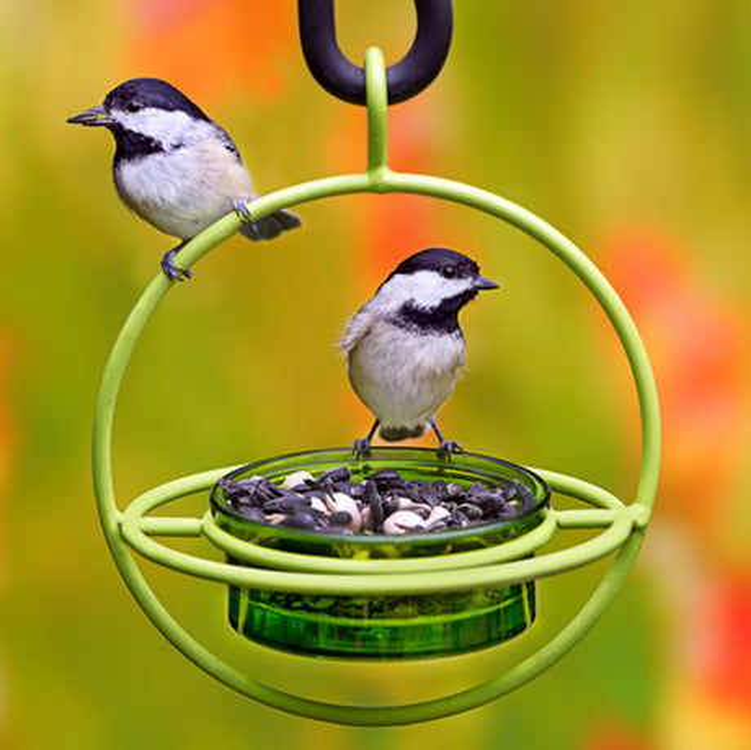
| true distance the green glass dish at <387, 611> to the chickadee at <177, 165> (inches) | 6.9 |
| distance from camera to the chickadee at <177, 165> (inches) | 23.0 |
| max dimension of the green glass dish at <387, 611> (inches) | 4.2 |
